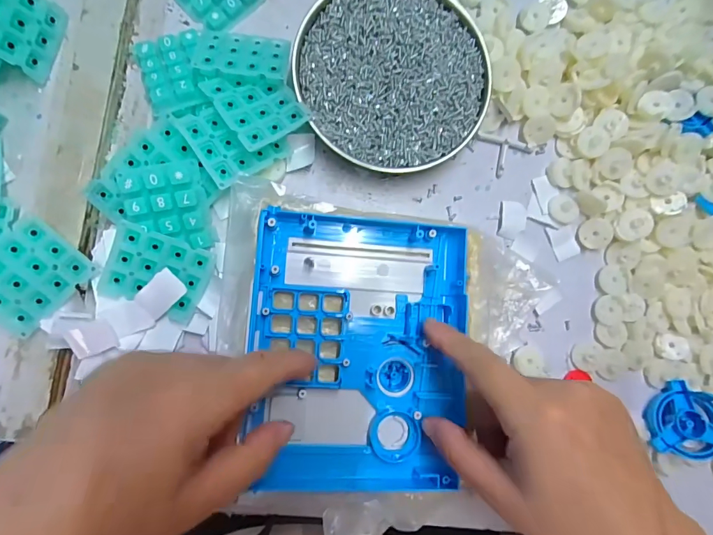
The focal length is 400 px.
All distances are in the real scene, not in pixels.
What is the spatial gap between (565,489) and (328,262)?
0.17 m

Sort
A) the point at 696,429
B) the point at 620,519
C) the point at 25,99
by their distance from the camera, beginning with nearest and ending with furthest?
the point at 620,519, the point at 25,99, the point at 696,429

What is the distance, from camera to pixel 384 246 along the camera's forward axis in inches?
10.40

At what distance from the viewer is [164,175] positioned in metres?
0.25

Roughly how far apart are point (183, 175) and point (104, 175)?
5.4 cm

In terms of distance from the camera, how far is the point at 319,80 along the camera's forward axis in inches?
10.84

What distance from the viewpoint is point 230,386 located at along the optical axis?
0.17 meters

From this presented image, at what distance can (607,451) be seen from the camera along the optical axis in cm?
18.1

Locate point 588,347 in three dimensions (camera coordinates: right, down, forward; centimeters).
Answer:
(17.7, 6.1, 30.5)

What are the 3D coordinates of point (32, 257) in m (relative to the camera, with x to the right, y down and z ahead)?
(-0.196, -0.006, 0.243)

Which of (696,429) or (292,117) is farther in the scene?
(696,429)

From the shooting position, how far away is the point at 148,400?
0.16 m

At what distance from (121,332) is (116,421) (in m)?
0.12

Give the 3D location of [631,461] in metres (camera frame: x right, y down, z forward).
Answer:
(0.126, 0.089, 0.183)

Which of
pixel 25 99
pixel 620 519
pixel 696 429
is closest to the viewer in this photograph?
pixel 620 519

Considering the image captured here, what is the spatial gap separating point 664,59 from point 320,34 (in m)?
0.26

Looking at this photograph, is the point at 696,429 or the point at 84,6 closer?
the point at 84,6

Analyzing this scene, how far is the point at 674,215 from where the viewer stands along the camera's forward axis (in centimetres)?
29.8

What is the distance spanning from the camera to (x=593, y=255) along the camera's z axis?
0.31 meters

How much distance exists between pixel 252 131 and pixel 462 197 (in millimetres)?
157

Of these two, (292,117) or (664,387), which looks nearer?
(292,117)

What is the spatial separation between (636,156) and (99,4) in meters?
0.40

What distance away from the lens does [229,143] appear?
262 millimetres
